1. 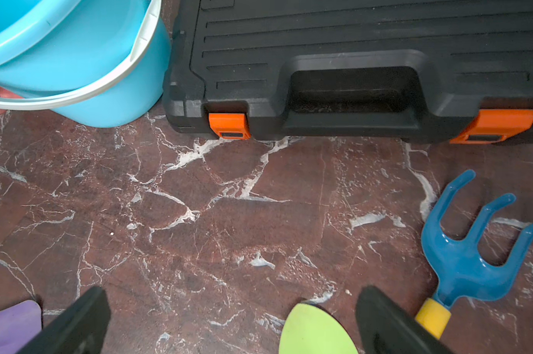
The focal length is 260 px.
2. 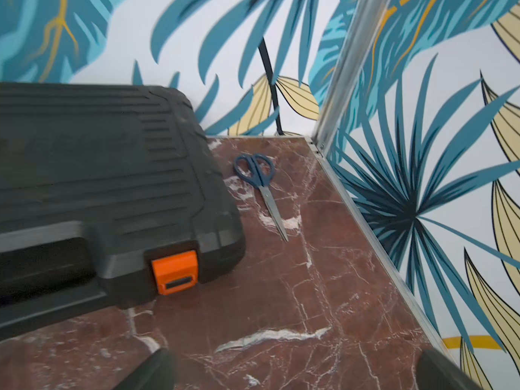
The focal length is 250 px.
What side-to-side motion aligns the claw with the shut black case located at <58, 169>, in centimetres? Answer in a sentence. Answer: Seen from the wrist camera, the shut black case located at <58, 169> is offset from the fingertips by 22.5 centimeters to the left.
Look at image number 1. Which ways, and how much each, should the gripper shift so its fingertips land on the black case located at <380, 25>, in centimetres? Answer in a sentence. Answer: The move that takes the tool tip to the black case located at <380, 25>, in its own frame, is 13.2 centimeters to the right, 7.9 centimeters up and 19.3 centimeters forward.
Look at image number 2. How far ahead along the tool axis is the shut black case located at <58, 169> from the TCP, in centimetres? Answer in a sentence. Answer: Projected onto the approach axis, the distance from the fingertips to the shut black case located at <58, 169> comes to 16.7 centimeters.
